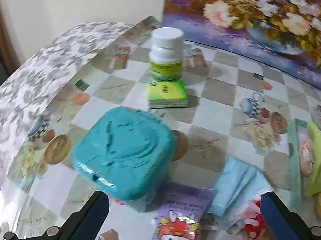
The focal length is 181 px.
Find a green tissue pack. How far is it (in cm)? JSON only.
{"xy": [166, 92], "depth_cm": 28.0}
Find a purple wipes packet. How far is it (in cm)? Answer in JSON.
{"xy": [178, 230], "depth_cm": 17.4}
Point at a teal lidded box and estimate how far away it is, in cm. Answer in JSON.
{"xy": [122, 154], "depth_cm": 14.2}
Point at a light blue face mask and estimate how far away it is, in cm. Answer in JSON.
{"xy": [238, 186], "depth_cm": 21.0}
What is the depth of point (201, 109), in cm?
29.9
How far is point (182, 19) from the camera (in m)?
0.399
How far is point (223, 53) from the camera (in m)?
0.418
